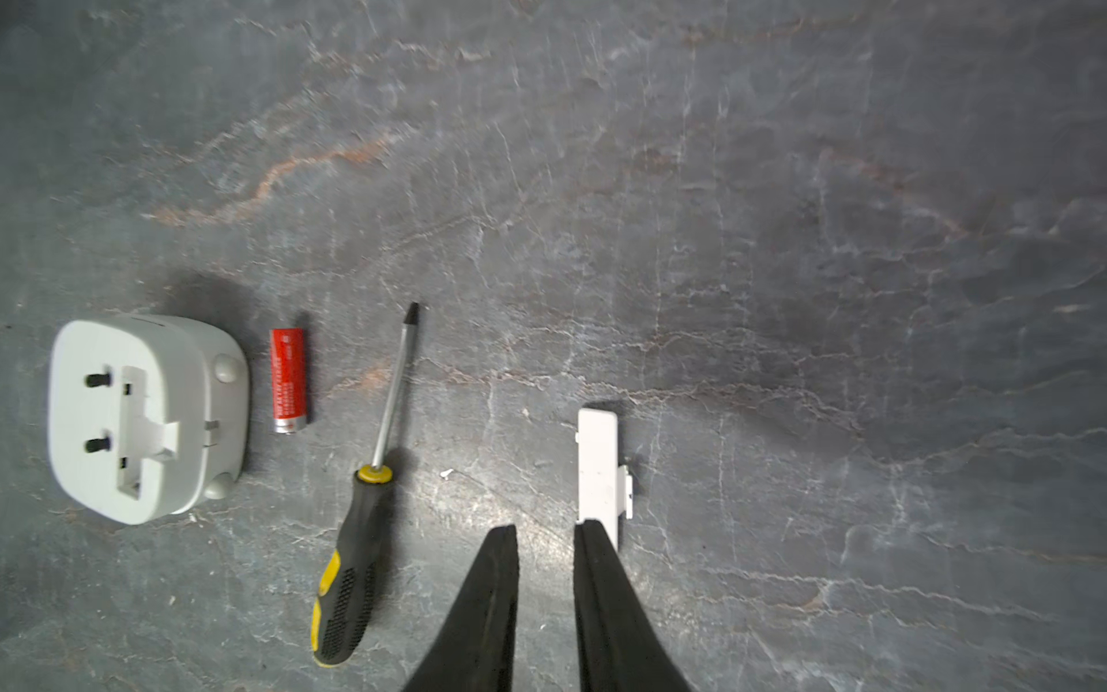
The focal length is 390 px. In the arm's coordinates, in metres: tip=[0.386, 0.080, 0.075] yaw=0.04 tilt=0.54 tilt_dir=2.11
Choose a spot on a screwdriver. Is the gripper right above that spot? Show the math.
Screwdriver: at (343, 599)
Spot straight below the gripper: (589, 473)
Error right in the picture ~ -0.104 m
Error up in the picture ~ -0.056 m
Picture right, in the arm's axes = (cos(yaw), sin(yaw)) = (cos(0.04), sin(0.04)) = (0.999, 0.040)
Picture up, in the arm's axes = (-sin(yaw), cos(yaw)) = (-0.040, 0.999)
Move = error right * picture right + error up * picture up = -0.104 * (0.999, 0.040) + (-0.056) * (-0.040, 0.999) = (-0.102, -0.060) m
Goal = tip + move = (0.386, 0.080) + (-0.102, -0.060) = (0.284, 0.020) m
Length of the move = sqrt((-0.102)**2 + (-0.060)**2) = 0.118 m
Lined up (within 0.02 m)? 0.118 >= 0.02, so no
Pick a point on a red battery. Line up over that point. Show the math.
Red battery: at (286, 339)
Spot straight below the gripper: (589, 473)
Error right in the picture ~ -0.147 m
Error up in the picture ~ 0.048 m
Picture right, in the arm's axes = (cos(yaw), sin(yaw)) = (cos(0.04), sin(0.04)) = (0.999, 0.040)
Picture up, in the arm's axes = (-sin(yaw), cos(yaw)) = (-0.040, 0.999)
Move = error right * picture right + error up * picture up = -0.147 * (0.999, 0.040) + 0.048 * (-0.040, 0.999) = (-0.149, 0.042) m
Goal = tip + move = (0.386, 0.080) + (-0.149, 0.042) = (0.237, 0.122) m
Length of the move = sqrt((-0.149)**2 + 0.042**2) = 0.155 m
Lined up already (within 0.02 m)? 0.155 >= 0.02, so no
